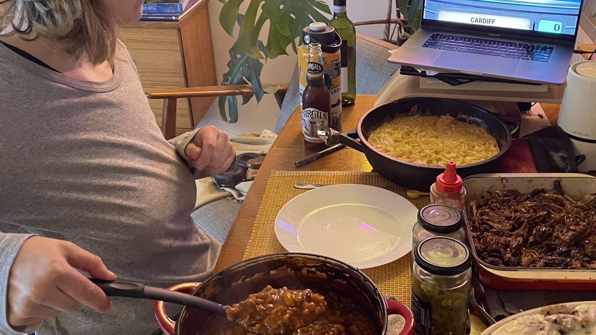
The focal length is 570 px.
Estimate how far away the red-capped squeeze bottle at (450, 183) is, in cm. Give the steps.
Edge pixels: (450, 161), (450, 206)
Physical span ≈ 7.7 cm
Span in pixels = 206 - 161 = 45 px
Distance from the camera = focal length * physical span / span in pixels = 570 * 7.7 / 45 = 97.5 cm
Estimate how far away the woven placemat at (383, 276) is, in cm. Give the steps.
Edge pixels: (244, 251), (410, 253)
Physical span ≈ 33.5 cm
Span in pixels = sqrt((410 - 244)^2 + (253 - 251)^2) = 166 px
Distance from the camera = focal length * physical span / span in pixels = 570 * 33.5 / 166 = 115.0 cm
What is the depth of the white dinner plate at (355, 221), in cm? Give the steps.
Edge pixels: (277, 215), (412, 247)
Physical span ≈ 27.2 cm
Span in pixels = sqrt((412 - 277)^2 + (247 - 215)^2) = 139 px
Distance from the camera = focal length * physical span / span in pixels = 570 * 27.2 / 139 = 111.5 cm
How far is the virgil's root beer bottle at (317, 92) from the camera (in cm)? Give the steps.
Edge pixels: (316, 43), (315, 152)
Physical span ≈ 26.8 cm
Span in pixels = sqrt((316 - 315)^2 + (152 - 43)^2) = 109 px
Distance from the camera = focal length * physical span / span in pixels = 570 * 26.8 / 109 = 140.1 cm
